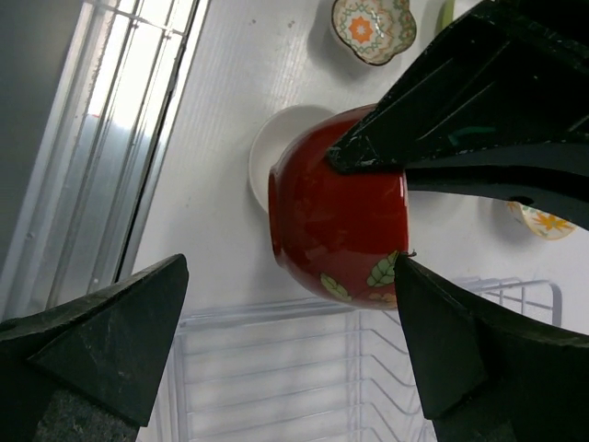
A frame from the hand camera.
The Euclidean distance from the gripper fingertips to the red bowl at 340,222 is 1.2 inches.
